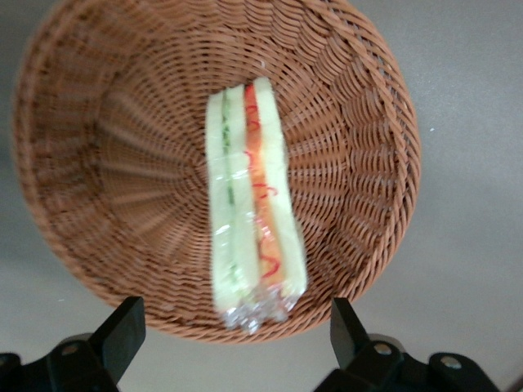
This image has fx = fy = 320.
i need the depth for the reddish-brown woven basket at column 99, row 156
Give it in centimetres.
27.2 cm.
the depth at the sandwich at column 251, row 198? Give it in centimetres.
18.5 cm.
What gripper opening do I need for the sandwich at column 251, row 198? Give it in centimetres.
4.8 cm.
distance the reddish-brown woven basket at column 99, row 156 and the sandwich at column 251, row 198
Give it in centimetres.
16.4 cm.
